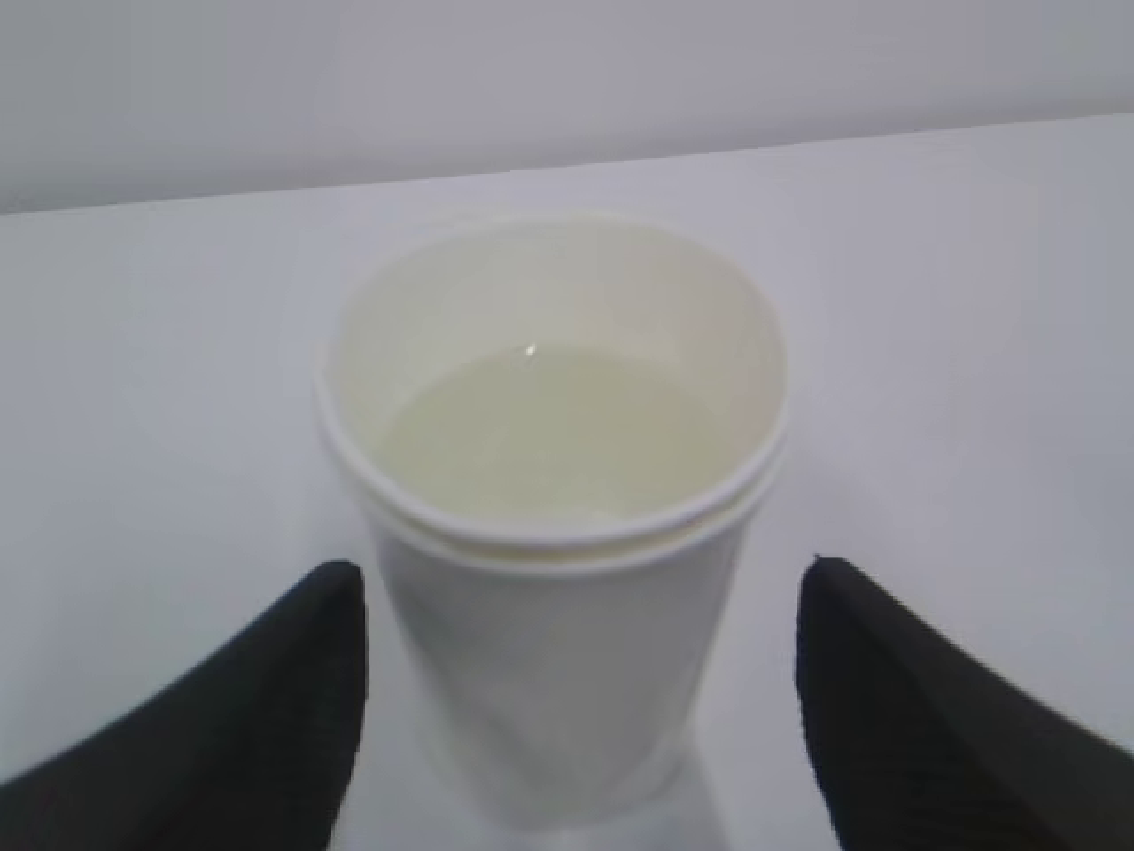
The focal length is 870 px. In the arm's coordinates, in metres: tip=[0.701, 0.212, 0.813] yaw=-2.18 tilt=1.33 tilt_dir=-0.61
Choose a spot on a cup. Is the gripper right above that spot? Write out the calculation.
Cup: pixel (557, 694)
Going straight down, the gripper lands at: (569, 820)
Error right in the image ≈ -0.002 m
Error up in the image ≈ 0.024 m
Image right, in the arm's axes = (cos(yaw), sin(yaw)) = (cos(-2.18), sin(-2.18)) = (-0.572, -0.820)
Image up, in the arm's axes = (-sin(yaw), cos(yaw)) = (0.820, -0.572)
Move = error right × image right + error up × image up = -0.002 × (-0.572, -0.820) + 0.024 × (0.820, -0.572) = (0.021, -0.012) m
Goal = tip + move = (0.701, 0.212) + (0.021, -0.012) = (0.722, 0.200) m
Length of the move = √(0.021² + (-0.012)²) = 0.024 m
Lined up (within 0.02 m)? 0.024 ≥ 0.02, so no
